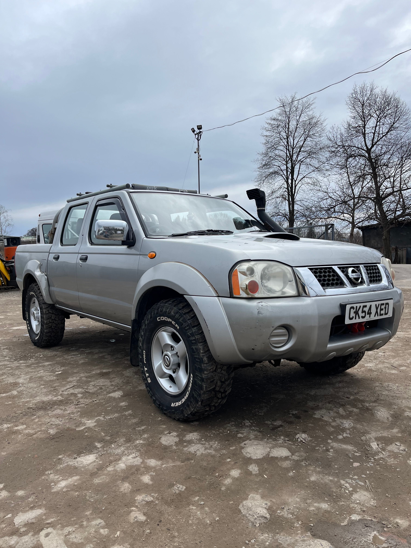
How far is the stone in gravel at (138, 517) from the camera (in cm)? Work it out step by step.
Edges: (128, 518), (146, 517)
Actual size ≈ 8.2 cm
Apparent size = sqrt((146 - 128)^2 + (518 - 517)^2) = 18 px
Focal length ≈ 400 px
Depth = focal length * actual size / apparent size = 400 * 8.2 / 18 = 182.2 cm
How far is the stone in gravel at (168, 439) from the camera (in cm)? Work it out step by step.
Edges: (160, 439), (178, 439)
Actual size ≈ 12.3 cm
Apparent size = 178 - 160 = 18 px
Depth = focal length * actual size / apparent size = 400 * 12.3 / 18 = 273.3 cm
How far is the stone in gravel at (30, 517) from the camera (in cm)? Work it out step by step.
Edges: (14, 524), (44, 509)
Actual size ≈ 15.8 cm
Apparent size = sqrt((44 - 14)^2 + (524 - 509)^2) = 34 px
Depth = focal length * actual size / apparent size = 400 * 15.8 / 34 = 185.9 cm
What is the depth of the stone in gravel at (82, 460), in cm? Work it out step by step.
Edges: (68, 463), (97, 458)
Actual size ≈ 17.5 cm
Apparent size = sqrt((97 - 68)^2 + (463 - 458)^2) = 29 px
Depth = focal length * actual size / apparent size = 400 * 17.5 / 29 = 241.4 cm
